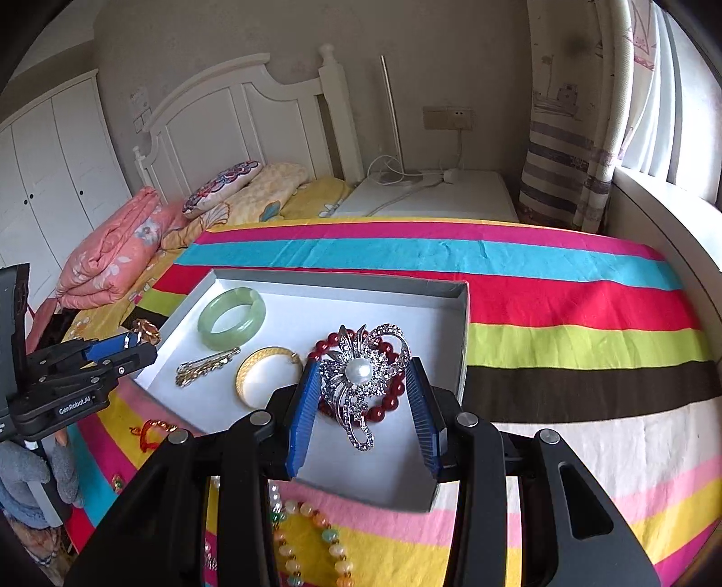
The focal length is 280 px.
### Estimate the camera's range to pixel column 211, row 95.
34.7 inches

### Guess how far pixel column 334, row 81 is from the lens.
30.0 inches

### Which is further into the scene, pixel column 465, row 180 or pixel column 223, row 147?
pixel column 223, row 147

